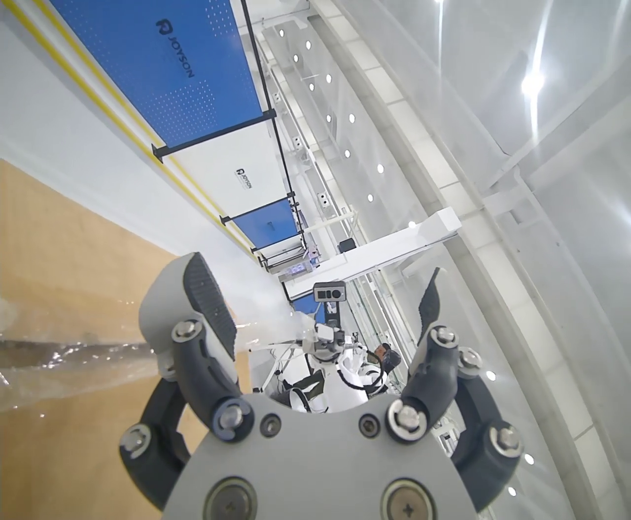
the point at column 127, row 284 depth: 0.194 m.
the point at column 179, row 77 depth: 1.637 m.
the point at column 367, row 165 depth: 8.821 m.
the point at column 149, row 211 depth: 1.706 m.
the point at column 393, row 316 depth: 8.887 m.
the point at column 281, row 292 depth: 6.449 m.
